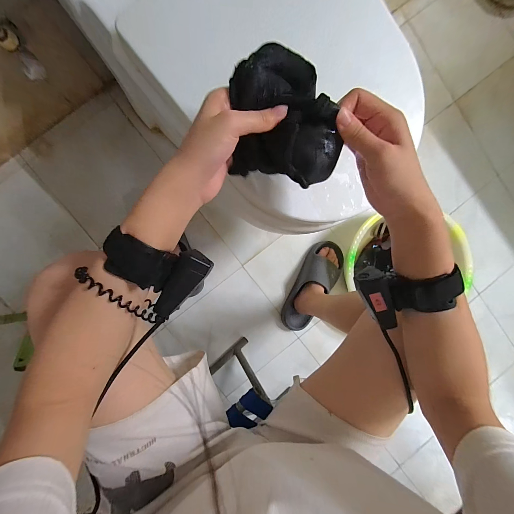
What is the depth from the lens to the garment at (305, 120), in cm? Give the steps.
Edge pixels: (273, 42), (273, 174)
Actual span across the line of sight ≈ 12.3 cm
Span in the image = 174 - 42 = 132 px
Focal length ≈ 250 px
Distance from the camera = focal length * actual span / span in the image = 250 * 12.3 / 132 = 23.3 cm
